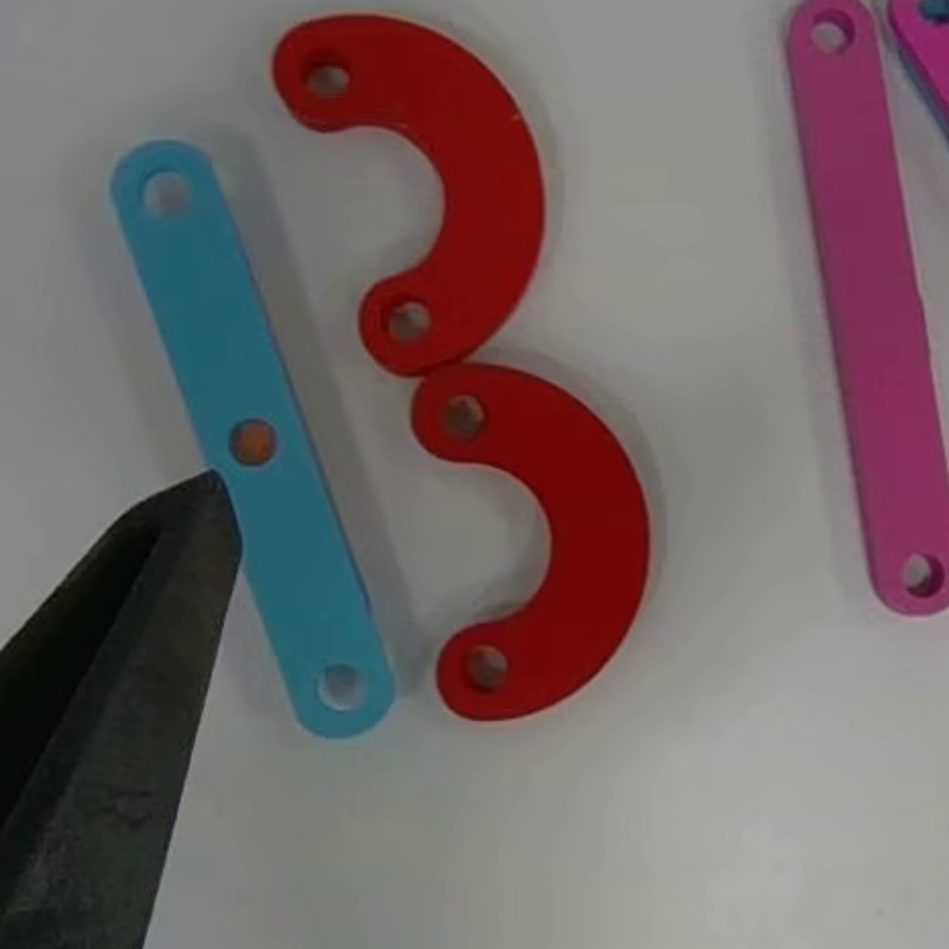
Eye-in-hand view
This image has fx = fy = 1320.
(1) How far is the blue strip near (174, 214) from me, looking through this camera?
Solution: 0.251 meters.
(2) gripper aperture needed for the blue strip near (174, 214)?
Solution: 0.020 meters.
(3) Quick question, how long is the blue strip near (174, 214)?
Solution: 0.120 meters.
